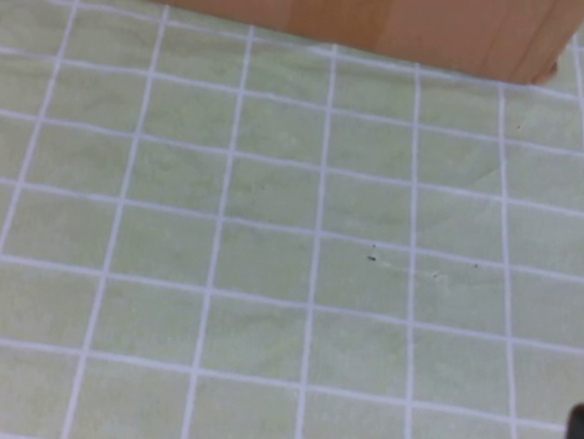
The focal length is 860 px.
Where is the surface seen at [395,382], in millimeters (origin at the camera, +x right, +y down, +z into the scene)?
(48, 76, 401)

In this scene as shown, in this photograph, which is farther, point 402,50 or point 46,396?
point 402,50

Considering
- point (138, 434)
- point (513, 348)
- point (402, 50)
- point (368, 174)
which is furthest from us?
point (402, 50)

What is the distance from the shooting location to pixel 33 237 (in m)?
0.408

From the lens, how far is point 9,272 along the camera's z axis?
15.63 inches

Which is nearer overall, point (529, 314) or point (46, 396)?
point (46, 396)

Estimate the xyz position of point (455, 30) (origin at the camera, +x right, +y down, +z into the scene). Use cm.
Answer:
(9.0, -10.4, 48.0)

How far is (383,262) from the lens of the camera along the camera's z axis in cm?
43.3

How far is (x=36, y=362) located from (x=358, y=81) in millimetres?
235

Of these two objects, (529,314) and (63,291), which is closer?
(63,291)

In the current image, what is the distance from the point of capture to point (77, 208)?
42.0 cm

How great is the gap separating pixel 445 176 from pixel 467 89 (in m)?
0.065

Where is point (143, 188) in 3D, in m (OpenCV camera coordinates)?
(-0.075, -0.015, 0.432)

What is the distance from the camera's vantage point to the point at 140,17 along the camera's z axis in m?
0.489

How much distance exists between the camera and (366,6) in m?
0.474

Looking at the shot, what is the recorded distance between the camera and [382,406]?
1.294 feet

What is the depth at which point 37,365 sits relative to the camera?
0.377 meters

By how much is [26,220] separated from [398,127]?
20.4 cm

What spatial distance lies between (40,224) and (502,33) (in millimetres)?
265

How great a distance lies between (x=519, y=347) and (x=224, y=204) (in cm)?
16.1

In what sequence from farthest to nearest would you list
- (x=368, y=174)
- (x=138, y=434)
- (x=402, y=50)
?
(x=402, y=50), (x=368, y=174), (x=138, y=434)

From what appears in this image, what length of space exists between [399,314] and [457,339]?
0.100ft

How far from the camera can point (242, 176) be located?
17.56 inches
